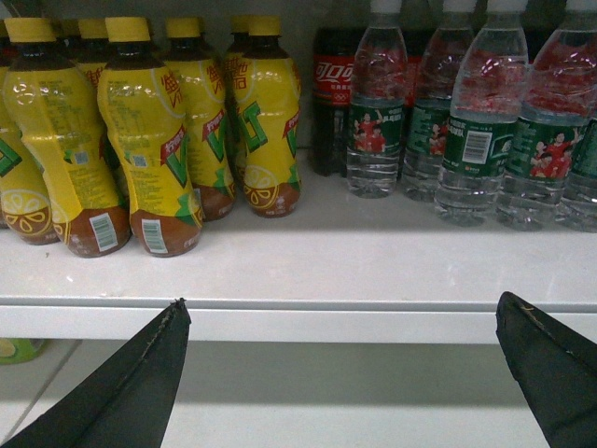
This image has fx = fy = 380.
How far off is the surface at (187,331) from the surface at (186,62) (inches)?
Best guess: 12.2 in.
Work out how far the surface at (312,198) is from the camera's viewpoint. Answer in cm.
About 48.0 cm.
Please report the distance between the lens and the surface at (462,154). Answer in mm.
About 379 mm.
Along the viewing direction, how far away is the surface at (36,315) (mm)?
That's 313 mm.
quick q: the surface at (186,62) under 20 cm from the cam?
No.
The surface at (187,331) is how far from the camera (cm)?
Looks like 10.2 cm.
